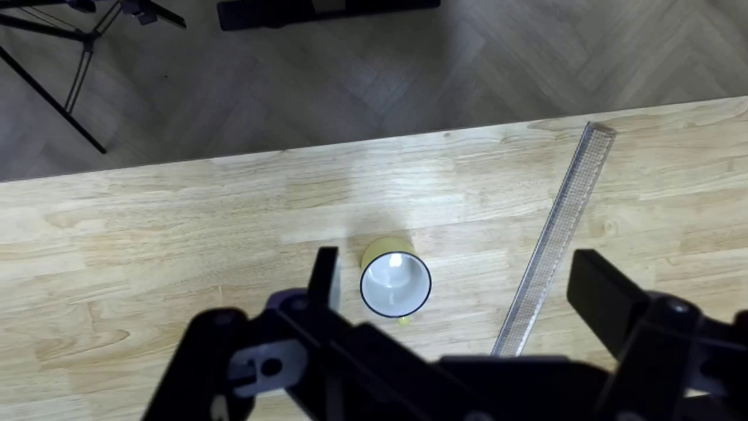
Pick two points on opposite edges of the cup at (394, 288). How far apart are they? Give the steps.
Actual size ≈ 11.4 cm
Endpoints: (393, 317), (398, 238)
Apparent size = sqrt((398 - 393)^2 + (317 - 238)^2) = 79 px
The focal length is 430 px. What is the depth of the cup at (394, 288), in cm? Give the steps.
Depth = focal length * actual size / apparent size = 430 * 11.4 / 79 = 62.1 cm
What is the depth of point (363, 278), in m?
0.56
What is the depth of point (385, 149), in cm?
60.7
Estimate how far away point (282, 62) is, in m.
1.21
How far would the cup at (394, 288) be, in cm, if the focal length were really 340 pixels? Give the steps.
Depth = focal length * actual size / apparent size = 340 * 11.4 / 79 = 49.1 cm
